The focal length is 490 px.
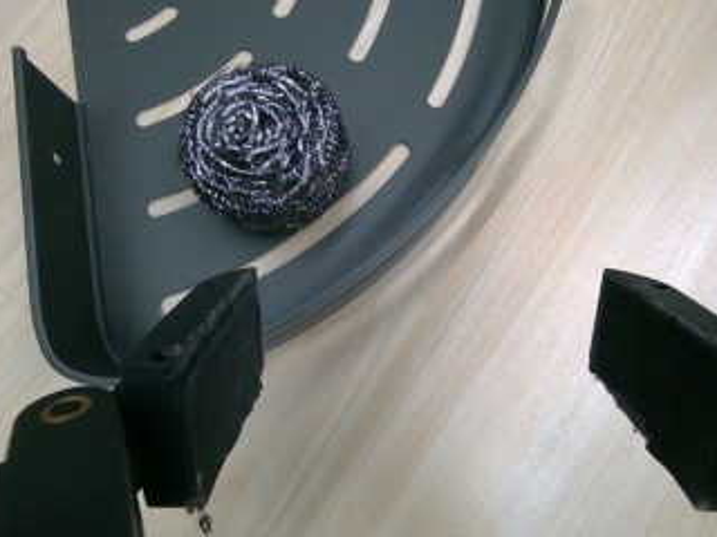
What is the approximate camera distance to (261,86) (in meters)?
0.168

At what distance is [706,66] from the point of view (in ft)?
0.680

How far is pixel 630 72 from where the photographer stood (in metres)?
0.208

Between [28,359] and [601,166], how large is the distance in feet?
0.797

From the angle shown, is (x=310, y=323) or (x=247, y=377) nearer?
(x=247, y=377)

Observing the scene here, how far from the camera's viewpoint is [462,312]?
190 millimetres

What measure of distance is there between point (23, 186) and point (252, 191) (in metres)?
0.076

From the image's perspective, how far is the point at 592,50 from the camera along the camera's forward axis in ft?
0.690

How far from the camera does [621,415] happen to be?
0.590 feet

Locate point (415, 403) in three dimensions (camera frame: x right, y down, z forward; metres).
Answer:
(0.022, 0.051, 0.184)

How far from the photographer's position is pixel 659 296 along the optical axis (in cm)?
8.2

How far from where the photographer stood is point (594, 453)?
177 mm

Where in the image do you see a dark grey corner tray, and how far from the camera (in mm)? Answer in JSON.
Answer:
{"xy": [113, 202], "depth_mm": 204}

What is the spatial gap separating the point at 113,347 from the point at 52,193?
0.197 feet

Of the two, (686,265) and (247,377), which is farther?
(686,265)

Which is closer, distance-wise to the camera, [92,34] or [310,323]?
[310,323]

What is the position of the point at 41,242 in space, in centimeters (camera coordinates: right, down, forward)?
(-10.4, -0.8, 16.5)

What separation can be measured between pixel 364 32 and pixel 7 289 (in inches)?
7.16
